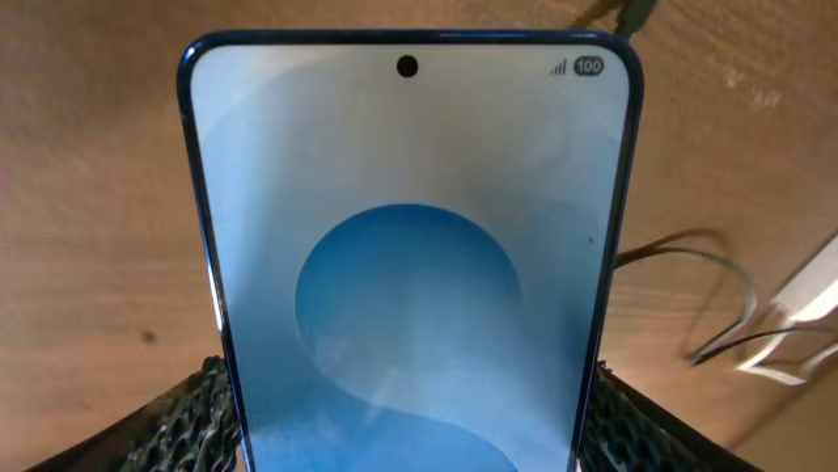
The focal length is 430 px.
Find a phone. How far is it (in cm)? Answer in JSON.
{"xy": [411, 155], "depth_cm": 7.2}
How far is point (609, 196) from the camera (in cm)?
7.3
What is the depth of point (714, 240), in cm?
30.2
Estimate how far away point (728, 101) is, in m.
0.223
